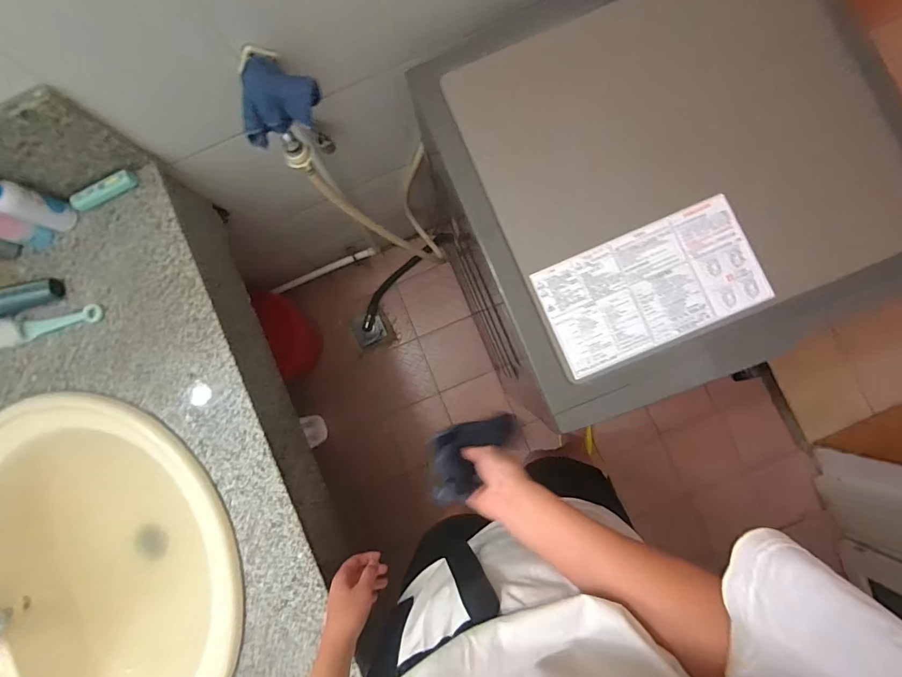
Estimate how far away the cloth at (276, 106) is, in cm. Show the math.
Endpoints: (266, 56), (266, 148)
Physical span ≈ 11.1 cm
Span in the image = 148 - 56 = 92 px
Focal length ≈ 410 px
Distance = focal length * physical span / span in the image = 410 * 11.1 / 92 = 49.5 cm
